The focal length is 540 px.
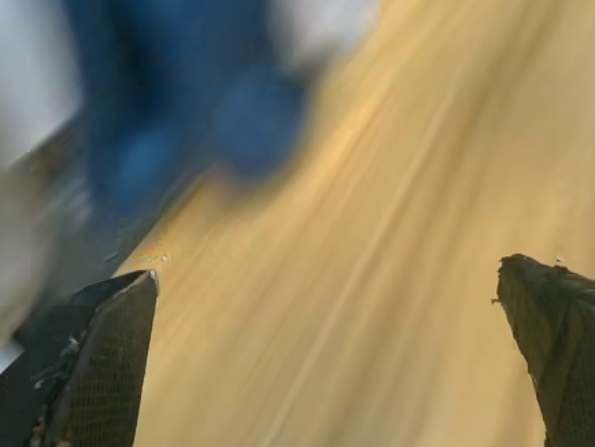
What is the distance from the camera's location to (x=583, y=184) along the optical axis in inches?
11.43

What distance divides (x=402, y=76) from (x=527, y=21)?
119 mm

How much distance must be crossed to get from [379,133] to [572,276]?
0.222 metres

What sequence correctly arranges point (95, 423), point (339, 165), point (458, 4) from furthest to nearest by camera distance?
point (458, 4) → point (339, 165) → point (95, 423)

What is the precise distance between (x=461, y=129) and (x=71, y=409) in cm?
28.1

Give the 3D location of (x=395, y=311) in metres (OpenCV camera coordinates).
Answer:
(0.042, 0.039, 0.238)

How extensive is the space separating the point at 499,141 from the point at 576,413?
24.7 cm

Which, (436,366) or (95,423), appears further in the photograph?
(436,366)

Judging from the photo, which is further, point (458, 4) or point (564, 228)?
point (458, 4)

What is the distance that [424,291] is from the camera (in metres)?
0.246

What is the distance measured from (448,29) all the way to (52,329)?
35.6 cm

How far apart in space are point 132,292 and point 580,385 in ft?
0.227

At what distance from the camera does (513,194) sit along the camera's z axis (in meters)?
0.282

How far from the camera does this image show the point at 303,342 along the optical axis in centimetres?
22.7

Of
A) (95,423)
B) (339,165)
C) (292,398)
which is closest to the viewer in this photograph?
(95,423)

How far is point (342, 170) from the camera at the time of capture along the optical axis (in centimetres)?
28.2

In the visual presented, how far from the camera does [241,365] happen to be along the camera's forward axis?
0.717 ft

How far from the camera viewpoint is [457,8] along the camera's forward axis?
38.4cm

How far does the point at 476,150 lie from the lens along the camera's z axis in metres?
0.299

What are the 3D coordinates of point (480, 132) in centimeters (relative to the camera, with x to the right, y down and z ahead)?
(10.2, -5.1, 30.7)

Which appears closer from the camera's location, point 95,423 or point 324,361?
point 95,423

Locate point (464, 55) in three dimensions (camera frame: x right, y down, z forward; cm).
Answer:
(10.6, -10.7, 35.2)

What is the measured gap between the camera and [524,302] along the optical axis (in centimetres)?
9.5
